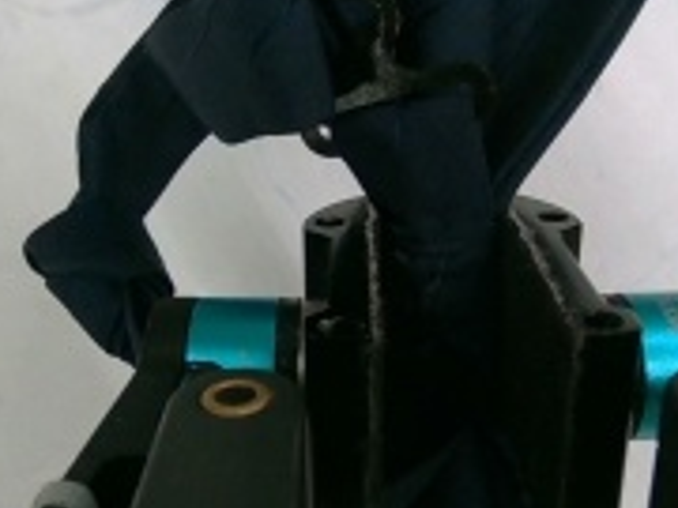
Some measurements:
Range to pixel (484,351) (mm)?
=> Maybe 99 millimeters.
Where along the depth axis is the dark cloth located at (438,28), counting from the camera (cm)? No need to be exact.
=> Maybe 9 centimeters.
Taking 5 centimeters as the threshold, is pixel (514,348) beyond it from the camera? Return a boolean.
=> true
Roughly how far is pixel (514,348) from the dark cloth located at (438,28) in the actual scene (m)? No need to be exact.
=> Around 0.04 meters, point to point.
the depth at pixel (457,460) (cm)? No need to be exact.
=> About 9 centimeters.
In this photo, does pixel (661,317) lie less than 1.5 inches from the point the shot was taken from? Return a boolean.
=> false
